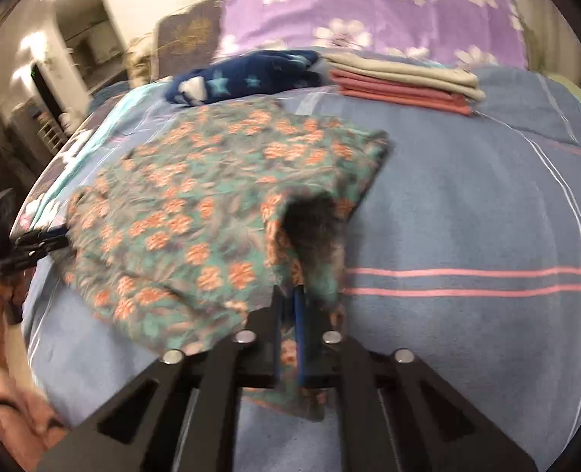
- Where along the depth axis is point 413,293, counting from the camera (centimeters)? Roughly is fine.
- Point 413,293 sits about 14 cm away.
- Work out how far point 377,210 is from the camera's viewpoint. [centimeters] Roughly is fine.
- It's about 18 cm away.
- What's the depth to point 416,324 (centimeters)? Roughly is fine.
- 12 cm from the camera.
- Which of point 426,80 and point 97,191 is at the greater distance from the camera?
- Point 97,191 is further.
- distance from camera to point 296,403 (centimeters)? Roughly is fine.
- 10 cm from the camera.
